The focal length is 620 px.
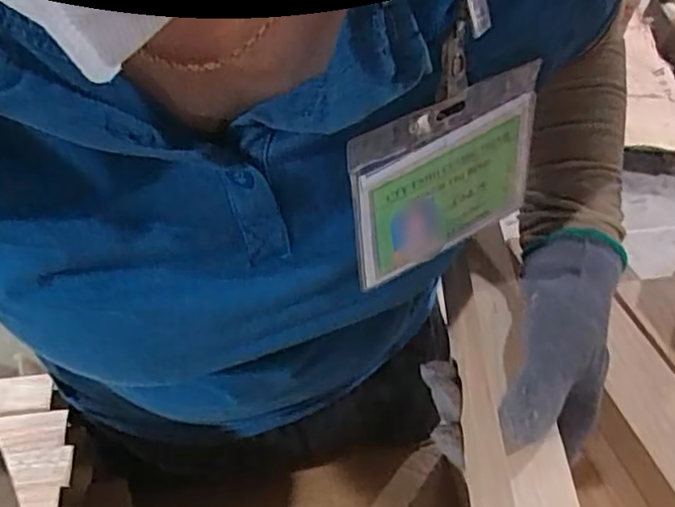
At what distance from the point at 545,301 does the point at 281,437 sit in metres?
0.21

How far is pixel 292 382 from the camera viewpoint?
36.9 cm

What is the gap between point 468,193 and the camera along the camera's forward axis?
29.7 centimetres

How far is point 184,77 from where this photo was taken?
23.7 cm

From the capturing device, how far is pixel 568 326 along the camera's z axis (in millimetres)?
318

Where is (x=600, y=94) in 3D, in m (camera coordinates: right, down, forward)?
(0.172, -0.104, 0.409)

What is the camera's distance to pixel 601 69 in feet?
1.35

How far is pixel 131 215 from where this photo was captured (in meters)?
0.25

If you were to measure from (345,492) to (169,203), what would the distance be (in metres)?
0.39

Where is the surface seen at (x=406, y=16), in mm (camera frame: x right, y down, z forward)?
(24, -82, 216)

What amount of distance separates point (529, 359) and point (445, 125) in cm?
12.6

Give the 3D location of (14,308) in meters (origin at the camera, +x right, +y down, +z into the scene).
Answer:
(-0.134, 0.023, 0.259)

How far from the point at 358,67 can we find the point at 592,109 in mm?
248

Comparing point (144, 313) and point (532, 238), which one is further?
point (532, 238)

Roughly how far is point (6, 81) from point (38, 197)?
0.05 meters

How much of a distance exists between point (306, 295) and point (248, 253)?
0.04m

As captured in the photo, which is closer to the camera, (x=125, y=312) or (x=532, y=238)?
(x=125, y=312)

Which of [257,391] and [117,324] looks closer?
[117,324]

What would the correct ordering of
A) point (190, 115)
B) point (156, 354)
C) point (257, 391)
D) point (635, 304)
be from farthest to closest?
point (635, 304) → point (257, 391) → point (156, 354) → point (190, 115)

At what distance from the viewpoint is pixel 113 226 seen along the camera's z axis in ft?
0.81

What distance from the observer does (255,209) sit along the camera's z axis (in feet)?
0.87

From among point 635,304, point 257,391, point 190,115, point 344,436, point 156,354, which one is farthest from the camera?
point 344,436

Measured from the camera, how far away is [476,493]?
0.31m
